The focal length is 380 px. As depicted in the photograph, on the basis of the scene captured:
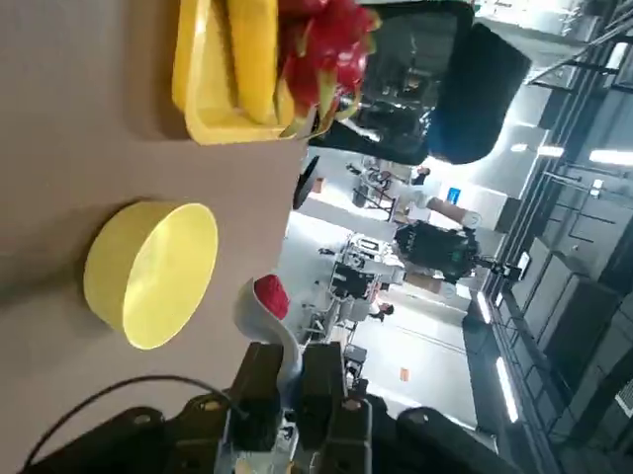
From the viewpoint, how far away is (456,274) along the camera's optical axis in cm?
214.2

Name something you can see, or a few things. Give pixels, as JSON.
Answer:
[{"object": "spoon", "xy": [264, 318]}]

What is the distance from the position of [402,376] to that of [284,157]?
6.237 m

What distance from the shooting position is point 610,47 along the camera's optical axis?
545.9 centimetres

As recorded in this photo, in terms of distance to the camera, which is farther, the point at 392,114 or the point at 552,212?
the point at 552,212

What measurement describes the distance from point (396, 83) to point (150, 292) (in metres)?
1.052

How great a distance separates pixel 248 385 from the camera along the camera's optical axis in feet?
0.384

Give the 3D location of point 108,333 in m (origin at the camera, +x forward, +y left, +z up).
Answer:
(0.316, 0.176, -0.077)

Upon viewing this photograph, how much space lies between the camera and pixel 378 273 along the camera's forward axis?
2.362 metres

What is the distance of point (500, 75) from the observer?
41.96 inches

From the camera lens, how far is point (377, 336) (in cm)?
652.0

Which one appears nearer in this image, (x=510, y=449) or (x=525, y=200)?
(x=510, y=449)

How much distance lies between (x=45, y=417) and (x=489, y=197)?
6.833 meters

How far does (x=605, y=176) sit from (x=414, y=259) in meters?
4.979

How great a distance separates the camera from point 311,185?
4.184 feet

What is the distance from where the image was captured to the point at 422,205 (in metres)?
2.205

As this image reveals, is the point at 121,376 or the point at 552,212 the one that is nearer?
the point at 121,376

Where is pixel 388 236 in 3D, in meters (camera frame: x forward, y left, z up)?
(2.284, -0.409, 0.028)
